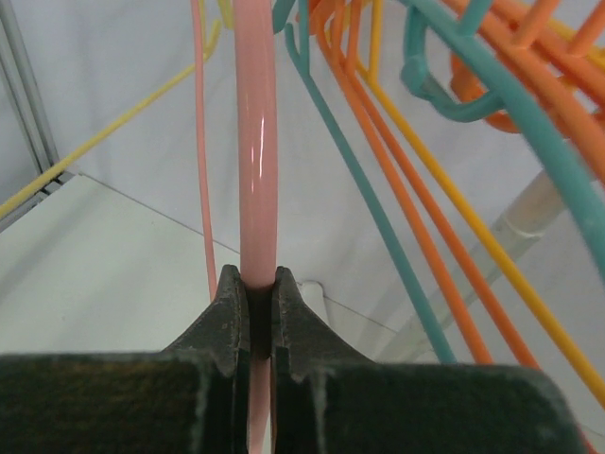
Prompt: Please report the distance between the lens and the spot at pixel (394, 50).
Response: Around 37.3 centimetres.

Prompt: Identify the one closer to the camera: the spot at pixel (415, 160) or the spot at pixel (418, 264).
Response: The spot at pixel (415, 160).

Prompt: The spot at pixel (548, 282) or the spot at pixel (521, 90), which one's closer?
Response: The spot at pixel (521, 90).

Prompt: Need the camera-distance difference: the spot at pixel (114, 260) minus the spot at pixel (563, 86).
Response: Around 42.7 centimetres.

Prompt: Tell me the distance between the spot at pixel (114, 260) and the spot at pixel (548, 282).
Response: Around 55.2 centimetres.

